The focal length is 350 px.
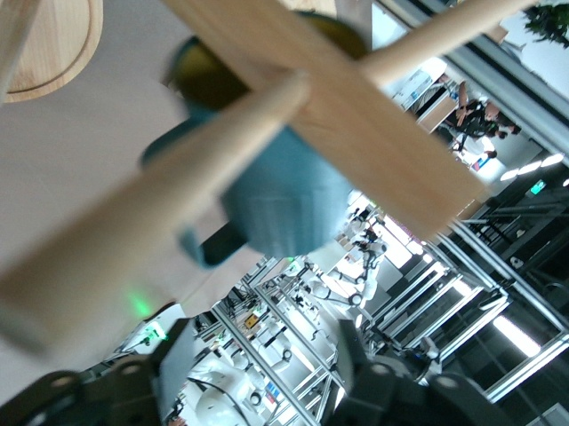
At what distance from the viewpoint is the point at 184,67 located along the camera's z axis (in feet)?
0.390

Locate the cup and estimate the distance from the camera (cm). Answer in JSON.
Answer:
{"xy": [284, 201], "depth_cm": 14.7}

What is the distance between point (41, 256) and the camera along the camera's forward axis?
0.239ft

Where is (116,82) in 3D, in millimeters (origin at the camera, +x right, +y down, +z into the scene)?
(-174, -136, 347)

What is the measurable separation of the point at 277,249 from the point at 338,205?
44 millimetres

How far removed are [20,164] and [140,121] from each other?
0.433 feet

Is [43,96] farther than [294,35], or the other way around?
[43,96]

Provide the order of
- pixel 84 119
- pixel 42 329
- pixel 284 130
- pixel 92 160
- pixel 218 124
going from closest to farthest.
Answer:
pixel 42 329, pixel 218 124, pixel 284 130, pixel 84 119, pixel 92 160

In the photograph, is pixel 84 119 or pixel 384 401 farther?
pixel 84 119

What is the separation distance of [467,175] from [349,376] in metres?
0.082

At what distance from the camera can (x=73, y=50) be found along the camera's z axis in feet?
0.926

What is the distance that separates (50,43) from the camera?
266mm

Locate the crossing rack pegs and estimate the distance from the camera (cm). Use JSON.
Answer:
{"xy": [179, 208], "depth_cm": 8.4}

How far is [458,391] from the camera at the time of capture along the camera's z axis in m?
0.099

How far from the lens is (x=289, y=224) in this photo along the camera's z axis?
0.160 meters

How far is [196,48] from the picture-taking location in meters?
0.114

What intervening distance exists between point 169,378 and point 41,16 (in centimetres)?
27.5

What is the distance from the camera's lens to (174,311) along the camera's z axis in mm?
1201

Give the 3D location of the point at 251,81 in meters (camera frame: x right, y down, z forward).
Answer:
(-0.011, -0.041, 0.103)
